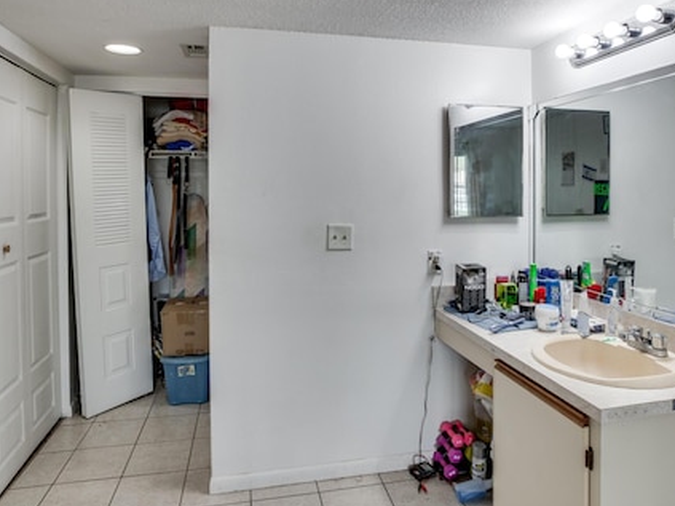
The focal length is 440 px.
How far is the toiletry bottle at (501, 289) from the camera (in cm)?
219.2
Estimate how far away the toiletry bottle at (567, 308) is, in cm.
191.5
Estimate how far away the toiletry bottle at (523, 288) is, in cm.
219.9
